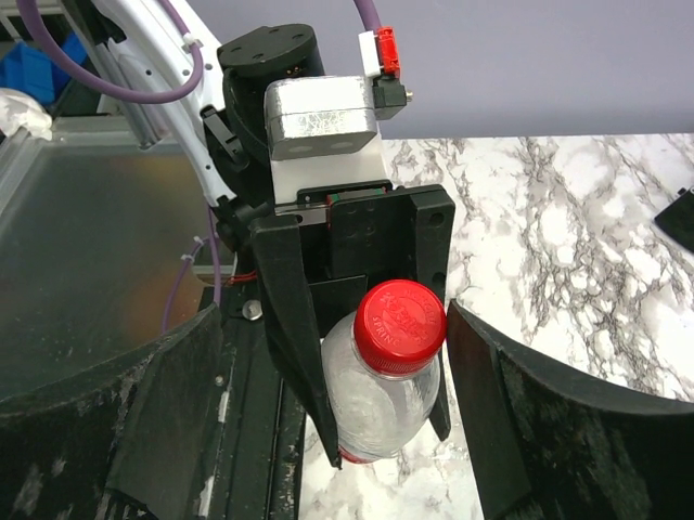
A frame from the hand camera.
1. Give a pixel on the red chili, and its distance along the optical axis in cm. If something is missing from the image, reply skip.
skip
